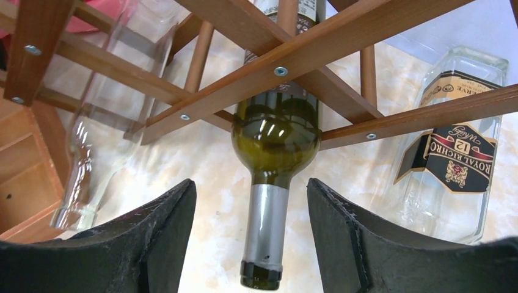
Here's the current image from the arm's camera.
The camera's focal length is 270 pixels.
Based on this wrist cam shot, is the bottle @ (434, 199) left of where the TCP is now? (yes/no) No.
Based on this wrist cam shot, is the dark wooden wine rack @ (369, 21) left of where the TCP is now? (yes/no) No.
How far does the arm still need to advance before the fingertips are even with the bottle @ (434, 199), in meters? 0.024
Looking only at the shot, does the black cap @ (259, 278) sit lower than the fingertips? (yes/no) Yes.
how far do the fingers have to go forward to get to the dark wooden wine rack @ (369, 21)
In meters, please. 0.030
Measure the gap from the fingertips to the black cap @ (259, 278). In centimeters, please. 6.7
